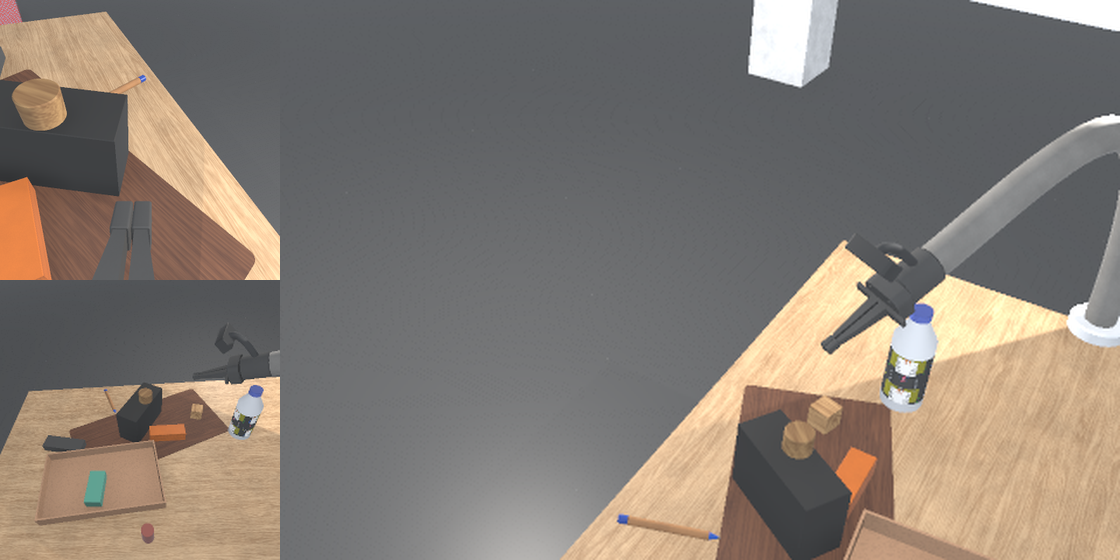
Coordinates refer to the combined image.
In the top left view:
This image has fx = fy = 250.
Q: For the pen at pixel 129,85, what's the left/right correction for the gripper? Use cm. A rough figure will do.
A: 3 centimetres to the left
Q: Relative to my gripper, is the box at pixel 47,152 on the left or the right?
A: Left
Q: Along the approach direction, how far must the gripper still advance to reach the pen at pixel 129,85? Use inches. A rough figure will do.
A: About 12 inches
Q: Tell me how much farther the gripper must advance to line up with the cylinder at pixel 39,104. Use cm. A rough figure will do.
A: About 9 centimetres
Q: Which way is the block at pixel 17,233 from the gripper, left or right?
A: Left
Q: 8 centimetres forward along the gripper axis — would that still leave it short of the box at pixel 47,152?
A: Yes
